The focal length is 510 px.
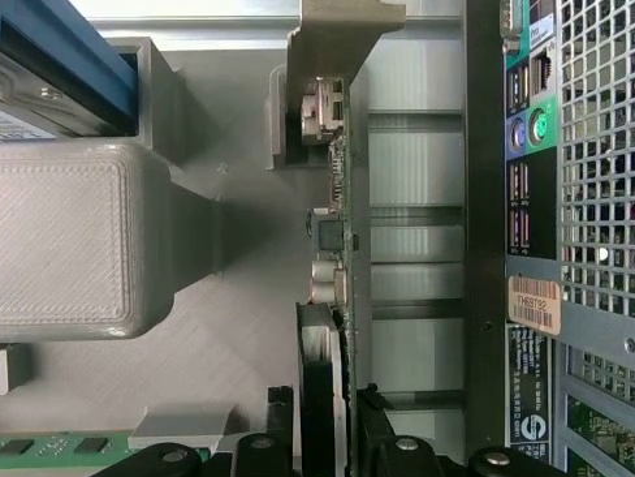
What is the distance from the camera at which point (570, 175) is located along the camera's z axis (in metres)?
0.161

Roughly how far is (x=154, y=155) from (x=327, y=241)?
2.85 inches

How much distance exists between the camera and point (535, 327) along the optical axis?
183 mm

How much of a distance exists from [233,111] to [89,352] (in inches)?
4.57

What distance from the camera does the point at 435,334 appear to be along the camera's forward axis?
219 mm

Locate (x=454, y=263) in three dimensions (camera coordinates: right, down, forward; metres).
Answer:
(0.058, 0.011, 0.220)

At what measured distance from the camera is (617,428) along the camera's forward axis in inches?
8.16

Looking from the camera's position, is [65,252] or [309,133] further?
[309,133]

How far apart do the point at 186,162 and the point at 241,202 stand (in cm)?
2.8

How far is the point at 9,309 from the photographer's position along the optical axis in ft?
0.229

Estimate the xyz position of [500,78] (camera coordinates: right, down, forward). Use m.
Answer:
(0.072, -0.062, 0.203)

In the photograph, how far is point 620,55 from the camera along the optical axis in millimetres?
137

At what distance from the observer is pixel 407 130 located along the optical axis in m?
0.219

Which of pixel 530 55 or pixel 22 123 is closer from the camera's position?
pixel 22 123

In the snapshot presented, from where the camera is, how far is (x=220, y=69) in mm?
210

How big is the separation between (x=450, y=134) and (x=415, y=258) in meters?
0.055

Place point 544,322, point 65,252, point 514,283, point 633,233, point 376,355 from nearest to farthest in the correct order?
point 65,252 < point 633,233 < point 544,322 < point 514,283 < point 376,355

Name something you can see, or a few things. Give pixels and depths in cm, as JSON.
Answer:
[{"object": "thin dark flat gpu card", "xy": [325, 357], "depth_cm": 13.6}, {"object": "orange sticker", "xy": [534, 305], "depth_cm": 18.4}]
